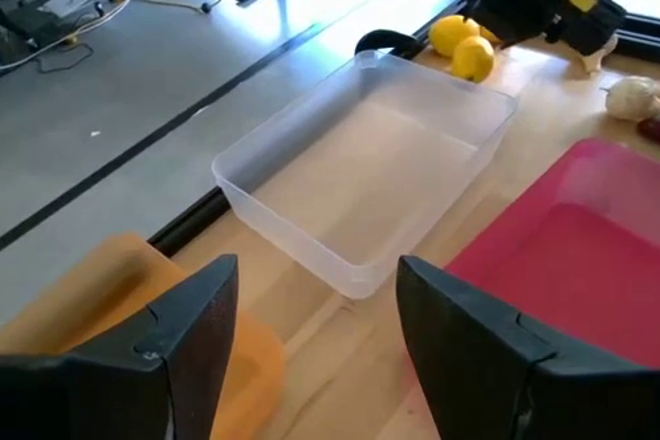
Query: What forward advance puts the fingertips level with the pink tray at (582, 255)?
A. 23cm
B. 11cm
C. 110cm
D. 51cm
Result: A.
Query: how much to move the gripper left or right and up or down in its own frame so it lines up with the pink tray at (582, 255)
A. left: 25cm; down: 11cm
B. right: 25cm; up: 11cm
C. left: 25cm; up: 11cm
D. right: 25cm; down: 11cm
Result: D.
